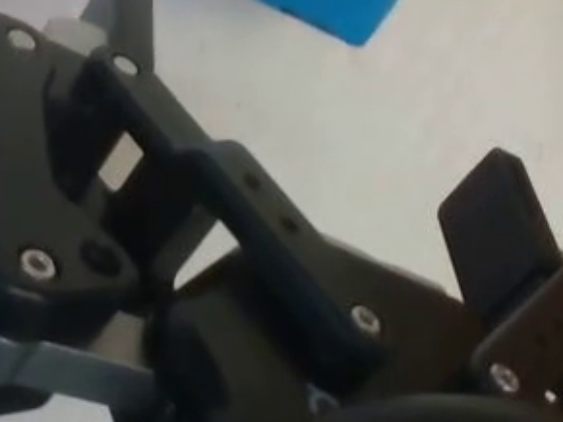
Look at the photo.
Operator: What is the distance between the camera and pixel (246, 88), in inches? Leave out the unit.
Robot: 15.3
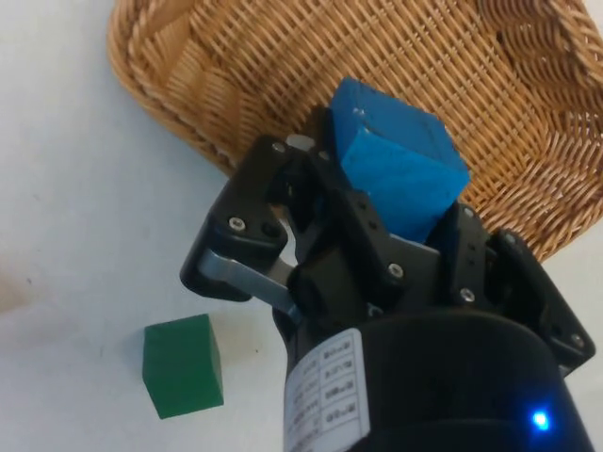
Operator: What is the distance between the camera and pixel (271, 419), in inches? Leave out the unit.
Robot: 21.3
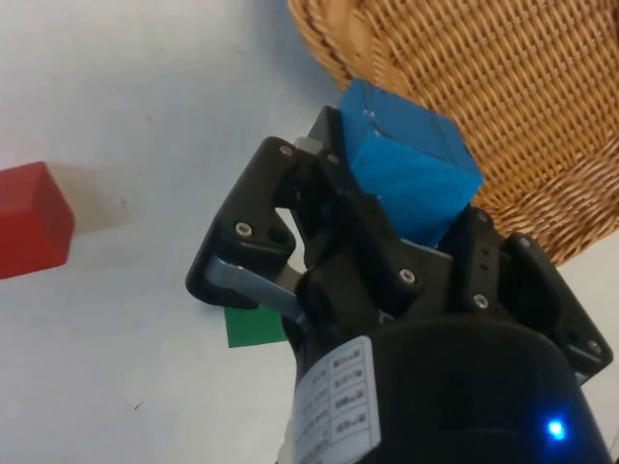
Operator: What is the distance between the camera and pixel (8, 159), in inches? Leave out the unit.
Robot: 14.8
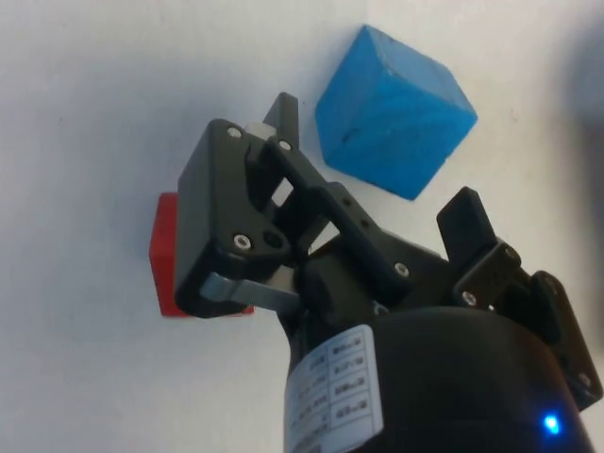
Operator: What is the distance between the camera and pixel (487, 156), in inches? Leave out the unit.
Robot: 12.4
